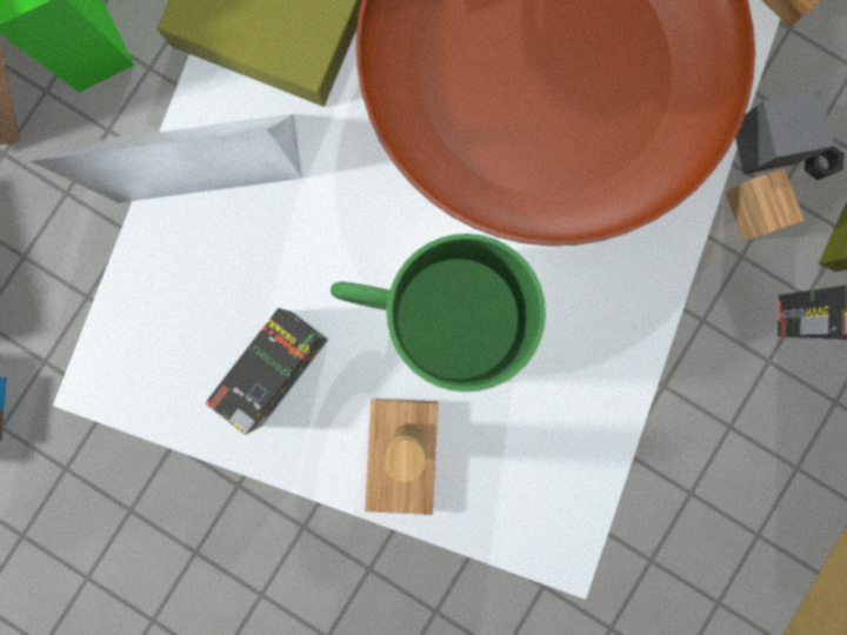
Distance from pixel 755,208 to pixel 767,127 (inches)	2
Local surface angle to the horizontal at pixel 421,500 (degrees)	0
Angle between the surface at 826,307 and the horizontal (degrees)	90
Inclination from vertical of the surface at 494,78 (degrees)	90
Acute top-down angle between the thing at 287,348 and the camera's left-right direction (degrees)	53
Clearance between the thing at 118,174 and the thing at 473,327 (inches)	3
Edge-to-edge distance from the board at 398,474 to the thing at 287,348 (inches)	2
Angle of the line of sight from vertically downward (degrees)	3
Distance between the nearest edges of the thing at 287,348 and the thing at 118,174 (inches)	3
